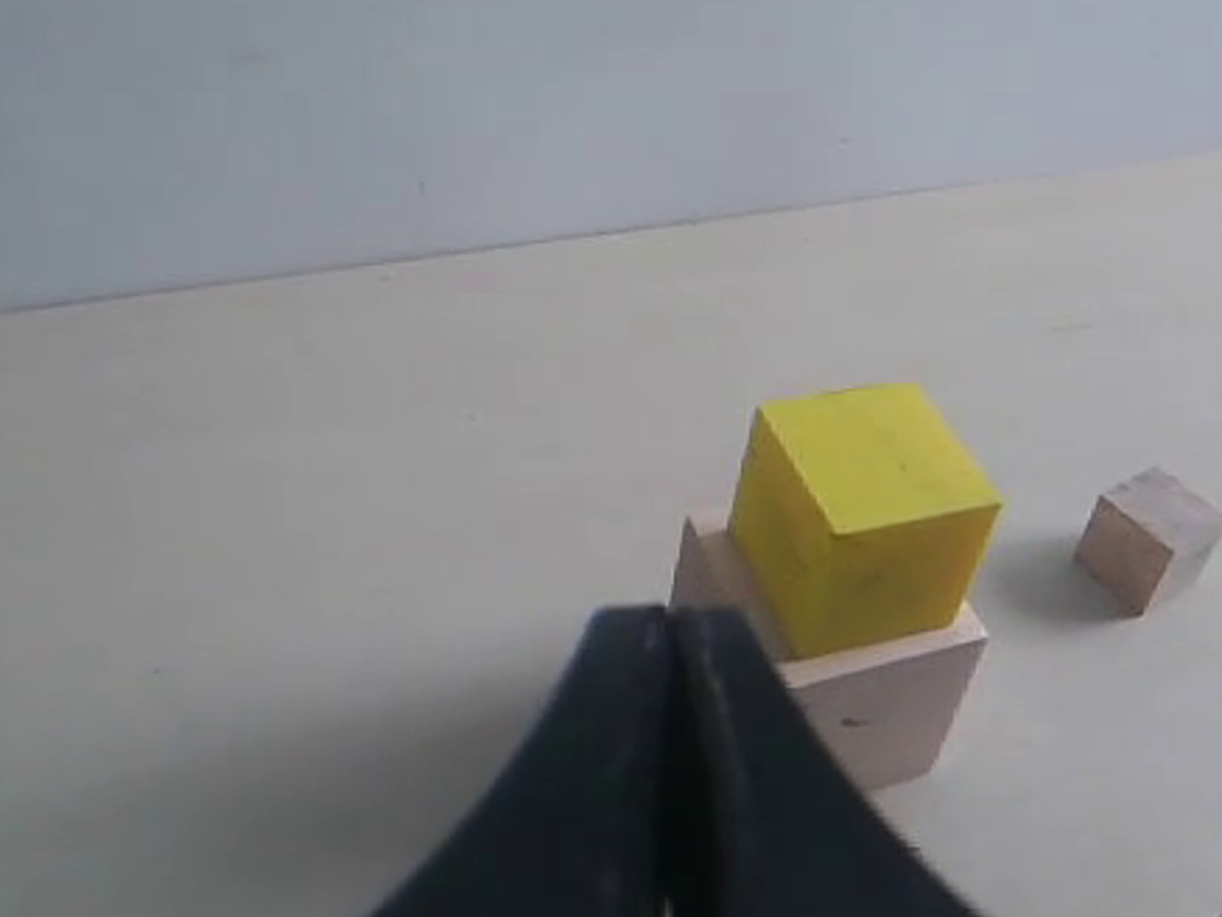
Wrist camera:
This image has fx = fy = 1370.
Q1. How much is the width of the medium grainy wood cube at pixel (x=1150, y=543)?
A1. That'd be about 5.3 centimetres.

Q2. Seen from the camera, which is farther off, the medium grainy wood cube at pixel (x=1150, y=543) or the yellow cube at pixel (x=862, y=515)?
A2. The medium grainy wood cube is further away.

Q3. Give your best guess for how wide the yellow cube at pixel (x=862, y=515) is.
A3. I'd say 8.9 centimetres.

